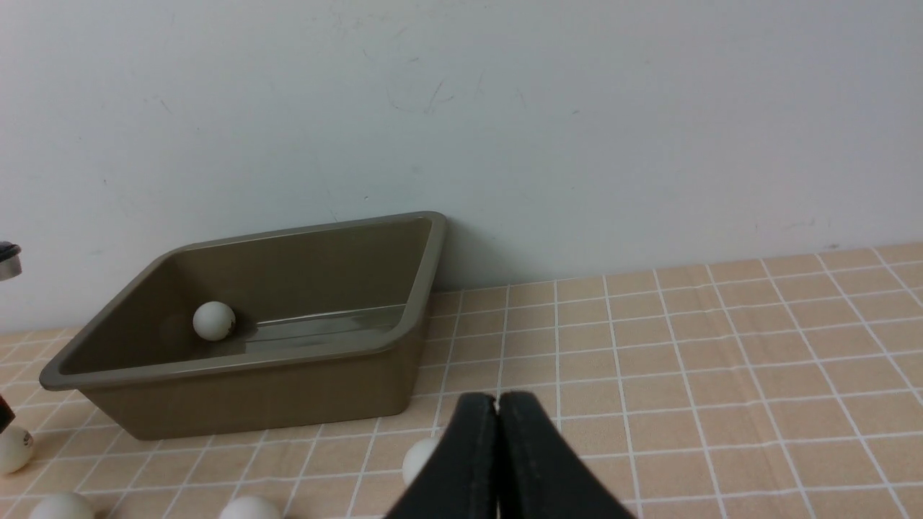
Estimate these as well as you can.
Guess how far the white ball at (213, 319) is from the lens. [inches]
approximately 26 inches
